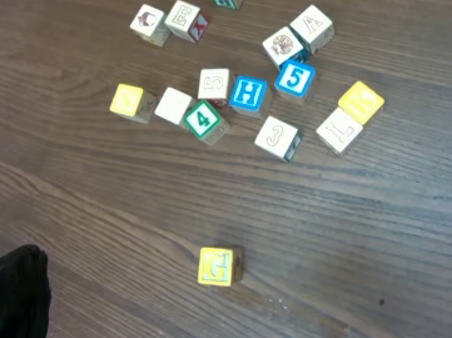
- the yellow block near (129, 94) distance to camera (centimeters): 41.5
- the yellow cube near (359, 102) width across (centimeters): 2.9
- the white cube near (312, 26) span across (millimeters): 38
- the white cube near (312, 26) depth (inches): 15.3
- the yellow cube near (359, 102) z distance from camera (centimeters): 35.6
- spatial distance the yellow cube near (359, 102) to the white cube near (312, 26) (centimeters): 8.8
